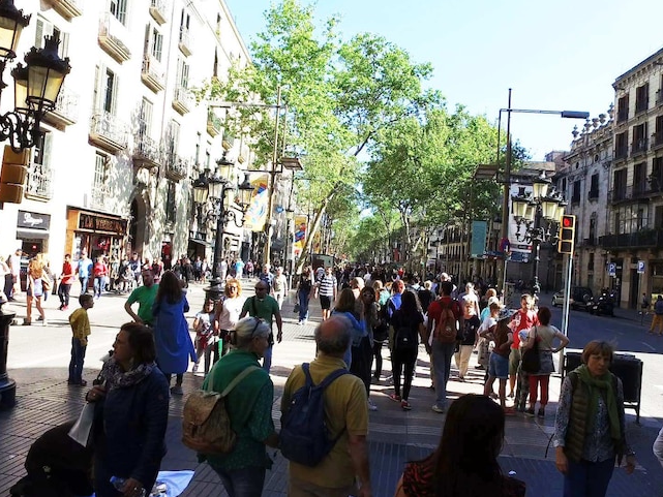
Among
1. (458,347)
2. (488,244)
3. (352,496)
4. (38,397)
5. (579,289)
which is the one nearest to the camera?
(352,496)

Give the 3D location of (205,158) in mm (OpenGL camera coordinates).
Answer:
(-7753, 5549, -37705)

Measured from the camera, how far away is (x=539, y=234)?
1929cm

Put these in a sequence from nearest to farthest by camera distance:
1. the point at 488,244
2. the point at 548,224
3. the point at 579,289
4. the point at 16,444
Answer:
1. the point at 16,444
2. the point at 548,224
3. the point at 488,244
4. the point at 579,289

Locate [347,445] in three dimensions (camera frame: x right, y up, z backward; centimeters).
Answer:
(8, -105, -320)

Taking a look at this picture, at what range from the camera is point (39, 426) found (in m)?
6.40

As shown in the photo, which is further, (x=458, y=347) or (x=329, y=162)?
(x=329, y=162)

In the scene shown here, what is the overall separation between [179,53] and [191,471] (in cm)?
2909

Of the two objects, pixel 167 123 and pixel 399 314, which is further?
pixel 167 123

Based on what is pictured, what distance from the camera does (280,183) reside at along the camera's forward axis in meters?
58.6

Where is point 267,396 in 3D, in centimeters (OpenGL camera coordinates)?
(-35, -81, -332)

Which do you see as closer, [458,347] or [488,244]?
[458,347]

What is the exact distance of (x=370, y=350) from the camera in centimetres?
805

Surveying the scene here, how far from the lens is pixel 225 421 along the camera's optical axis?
10.7 ft

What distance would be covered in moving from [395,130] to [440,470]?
120 ft

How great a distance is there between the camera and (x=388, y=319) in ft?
30.4

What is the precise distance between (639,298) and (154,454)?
43.2 meters

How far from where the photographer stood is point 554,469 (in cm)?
604

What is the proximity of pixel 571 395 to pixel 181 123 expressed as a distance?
3100 centimetres

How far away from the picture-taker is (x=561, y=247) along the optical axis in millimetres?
11828

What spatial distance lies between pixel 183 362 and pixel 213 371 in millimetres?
4299

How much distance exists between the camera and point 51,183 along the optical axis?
21.0m

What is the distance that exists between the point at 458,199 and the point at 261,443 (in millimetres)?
39796
